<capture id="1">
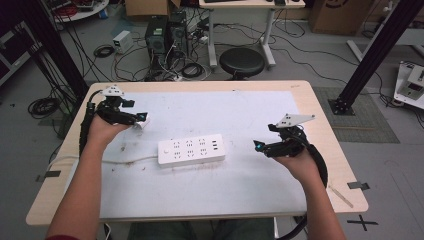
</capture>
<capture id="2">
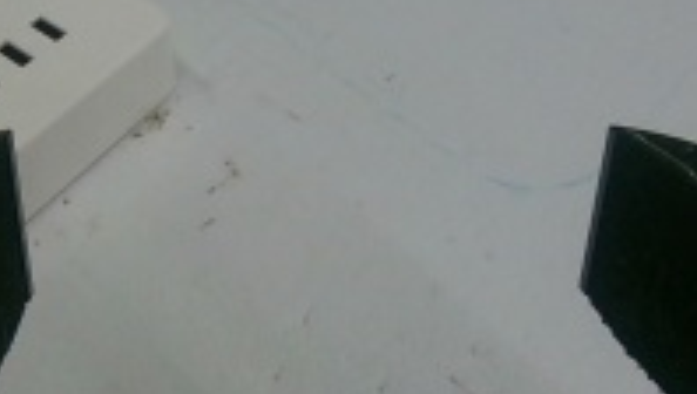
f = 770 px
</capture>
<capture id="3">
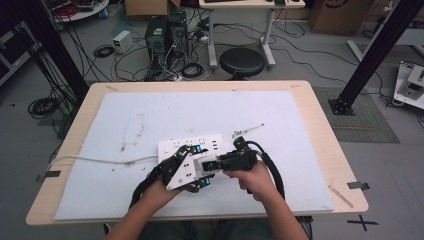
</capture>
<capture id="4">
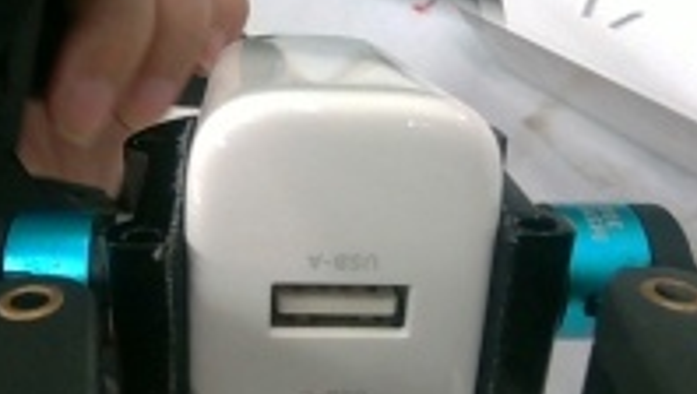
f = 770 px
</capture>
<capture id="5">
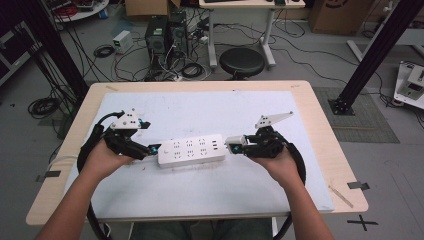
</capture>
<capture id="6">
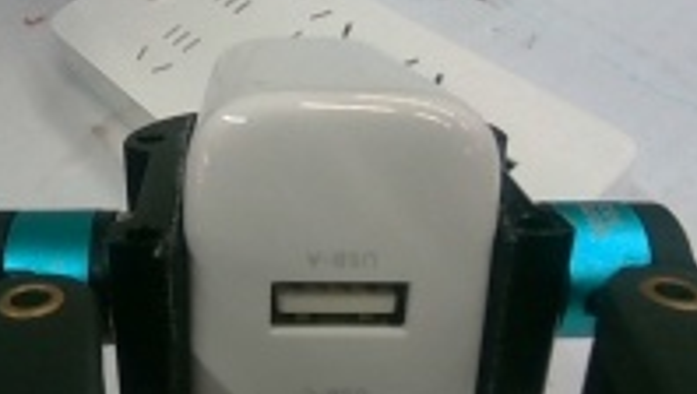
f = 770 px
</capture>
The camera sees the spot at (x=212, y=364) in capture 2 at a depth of 0.20 meters.
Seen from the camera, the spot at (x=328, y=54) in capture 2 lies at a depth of 0.28 meters.
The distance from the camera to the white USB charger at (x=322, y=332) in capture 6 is 0.09 meters.
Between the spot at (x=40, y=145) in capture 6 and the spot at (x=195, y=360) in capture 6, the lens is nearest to the spot at (x=195, y=360) in capture 6.
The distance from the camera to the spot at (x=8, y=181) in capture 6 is 0.29 meters.
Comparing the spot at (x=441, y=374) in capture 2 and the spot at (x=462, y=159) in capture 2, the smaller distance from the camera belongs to the spot at (x=441, y=374) in capture 2.
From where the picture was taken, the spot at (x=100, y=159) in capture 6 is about 0.29 meters away.
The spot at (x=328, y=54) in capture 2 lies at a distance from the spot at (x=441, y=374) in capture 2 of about 0.12 meters.
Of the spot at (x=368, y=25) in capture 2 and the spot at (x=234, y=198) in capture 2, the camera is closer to the spot at (x=234, y=198) in capture 2.
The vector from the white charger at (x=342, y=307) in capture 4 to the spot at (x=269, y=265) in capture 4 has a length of 0.01 meters.
